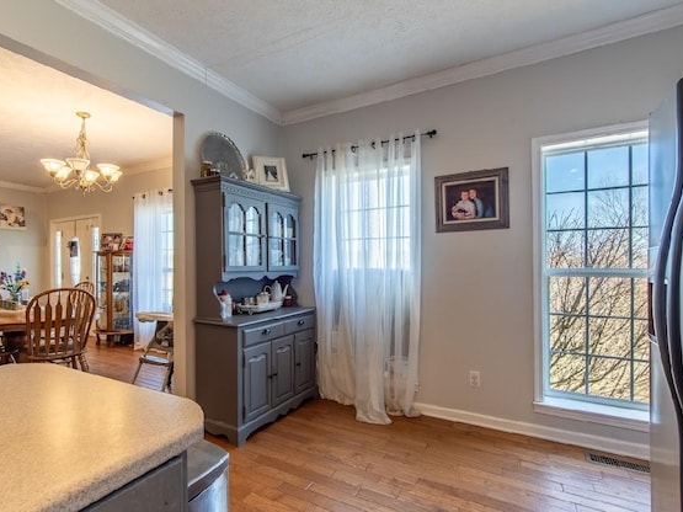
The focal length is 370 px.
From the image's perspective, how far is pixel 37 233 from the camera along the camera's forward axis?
6259mm

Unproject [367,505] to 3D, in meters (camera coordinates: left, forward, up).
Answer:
(-0.13, 1.85, -1.24)

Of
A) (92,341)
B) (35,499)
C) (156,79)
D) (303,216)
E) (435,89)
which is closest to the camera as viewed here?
(35,499)

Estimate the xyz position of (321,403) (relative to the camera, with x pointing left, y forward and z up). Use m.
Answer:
(0.17, 3.18, -1.27)

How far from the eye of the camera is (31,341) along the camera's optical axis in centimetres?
293

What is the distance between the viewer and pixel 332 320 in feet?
10.5

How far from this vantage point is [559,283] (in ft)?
8.75

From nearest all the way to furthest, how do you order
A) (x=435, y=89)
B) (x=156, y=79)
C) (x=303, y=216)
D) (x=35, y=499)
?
(x=35, y=499) → (x=156, y=79) → (x=435, y=89) → (x=303, y=216)

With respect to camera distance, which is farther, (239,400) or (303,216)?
(303,216)

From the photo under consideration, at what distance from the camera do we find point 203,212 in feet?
8.67

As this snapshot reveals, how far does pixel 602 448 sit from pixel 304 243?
2.63 meters

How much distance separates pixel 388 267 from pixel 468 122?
1.25m

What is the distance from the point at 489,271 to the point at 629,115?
4.17 feet

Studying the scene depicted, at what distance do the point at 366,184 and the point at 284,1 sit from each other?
1.41m

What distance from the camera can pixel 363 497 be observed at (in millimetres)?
1905

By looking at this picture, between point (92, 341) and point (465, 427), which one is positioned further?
point (92, 341)

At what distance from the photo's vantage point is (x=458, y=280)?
112 inches

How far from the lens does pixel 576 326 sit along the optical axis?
8.62ft

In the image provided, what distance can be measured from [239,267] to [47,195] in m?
5.87

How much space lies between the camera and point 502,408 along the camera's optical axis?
2.70m

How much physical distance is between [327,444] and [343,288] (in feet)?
3.90

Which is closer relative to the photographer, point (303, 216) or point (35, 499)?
point (35, 499)

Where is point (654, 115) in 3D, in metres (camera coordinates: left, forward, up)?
(-1.17, 1.43, 0.53)
